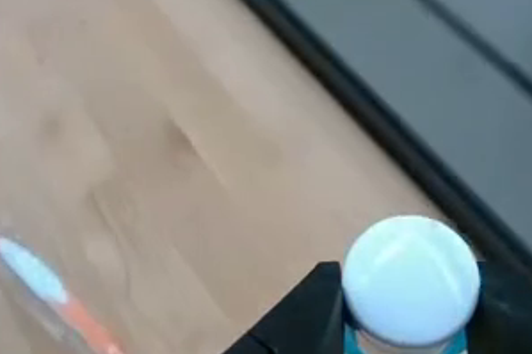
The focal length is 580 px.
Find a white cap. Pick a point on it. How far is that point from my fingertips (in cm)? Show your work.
Where the fingertips would meet: at (402, 284), depth ≈ 10.9 cm
White cap: at (411, 281), depth ≈ 9.3 cm
Ahead = object depth − fingertip depth = 9.3 − 10.9 = -1.6 cm
Right of the fingertips ≈ 0.0 cm
Down from the fingertips ≈ -0.3 cm
Total distance = √(ahead² + right² + down²) = √((-1.6)² + 0.0² + (-0.3)²) = 1.6 cm
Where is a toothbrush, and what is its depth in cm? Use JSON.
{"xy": [25, 264], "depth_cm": 33.0}
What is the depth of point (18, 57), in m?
0.419
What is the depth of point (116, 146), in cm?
38.8
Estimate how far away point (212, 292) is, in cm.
33.8
